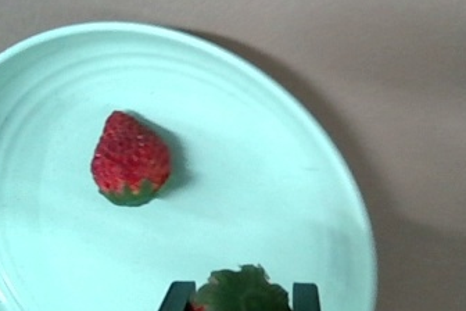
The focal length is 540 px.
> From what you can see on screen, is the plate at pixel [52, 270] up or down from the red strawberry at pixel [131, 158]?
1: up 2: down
2
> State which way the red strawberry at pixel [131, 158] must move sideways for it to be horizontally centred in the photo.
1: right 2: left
1
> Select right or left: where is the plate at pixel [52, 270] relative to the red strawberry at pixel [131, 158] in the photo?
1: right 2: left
2
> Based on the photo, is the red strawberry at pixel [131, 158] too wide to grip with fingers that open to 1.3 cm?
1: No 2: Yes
2
